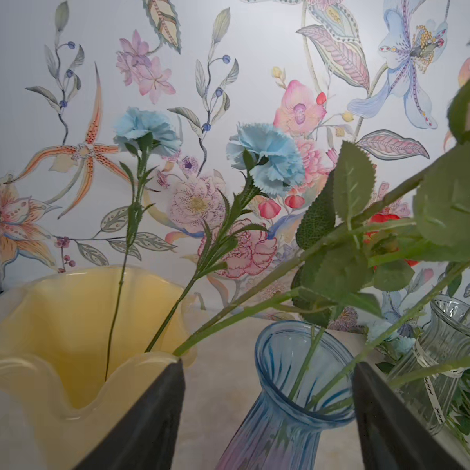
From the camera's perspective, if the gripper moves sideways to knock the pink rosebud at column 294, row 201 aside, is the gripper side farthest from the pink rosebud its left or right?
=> Left
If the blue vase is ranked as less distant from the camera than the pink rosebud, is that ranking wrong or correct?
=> Correct
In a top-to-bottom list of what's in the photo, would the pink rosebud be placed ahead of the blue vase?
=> Yes
